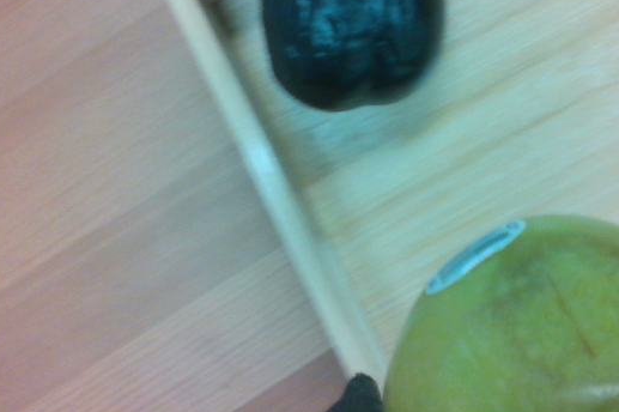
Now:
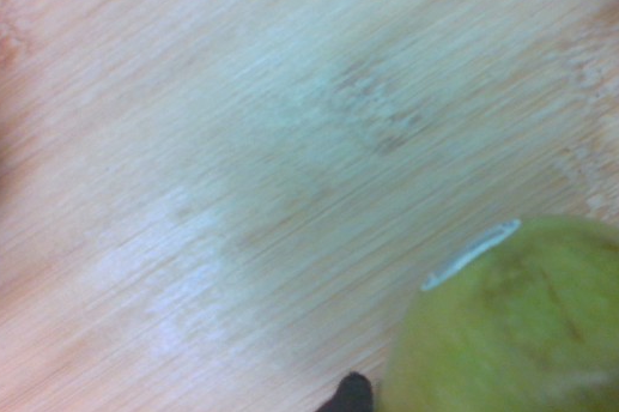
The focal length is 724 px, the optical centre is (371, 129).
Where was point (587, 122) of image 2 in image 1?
out of view
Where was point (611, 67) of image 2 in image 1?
out of view
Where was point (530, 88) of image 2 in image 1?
out of view
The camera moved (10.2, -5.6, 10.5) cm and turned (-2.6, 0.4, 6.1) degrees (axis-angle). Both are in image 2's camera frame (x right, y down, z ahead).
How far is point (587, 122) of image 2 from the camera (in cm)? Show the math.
In image 1: out of view, so can't triangulate
Depth by eye: about 15.1 cm
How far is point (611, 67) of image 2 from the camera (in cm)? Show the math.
In image 1: out of view, so can't triangulate
Depth by eye: about 15.1 cm
